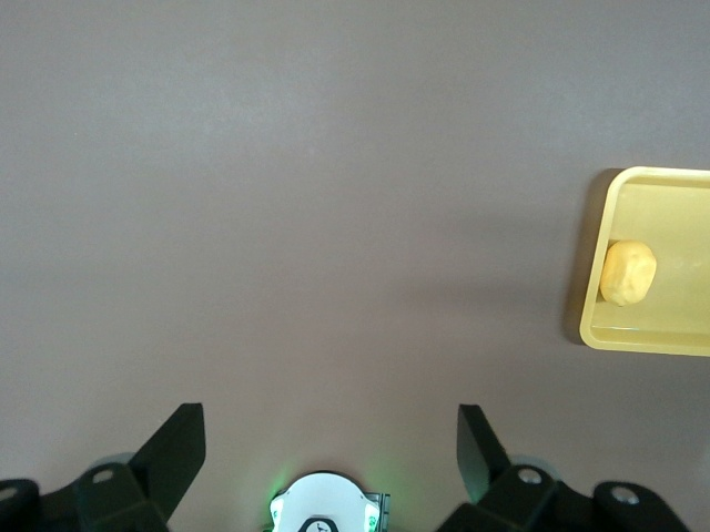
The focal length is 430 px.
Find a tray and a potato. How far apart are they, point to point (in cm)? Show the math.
Tray: at (657, 207), depth: about 57.3 cm
Potato: at (629, 265), depth: about 55.0 cm
Offset across the image: about 9.4 cm
Depth offset = 57.3 - 55.0 = 2.3 cm
Straight-line distance = sqrt(offset across the image^2 + depth offset^2) = sqrt(9.4^2 + 2.3^2) = 9.7 cm
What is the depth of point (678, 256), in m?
0.588
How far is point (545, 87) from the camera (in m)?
0.541
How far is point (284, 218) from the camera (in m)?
0.598
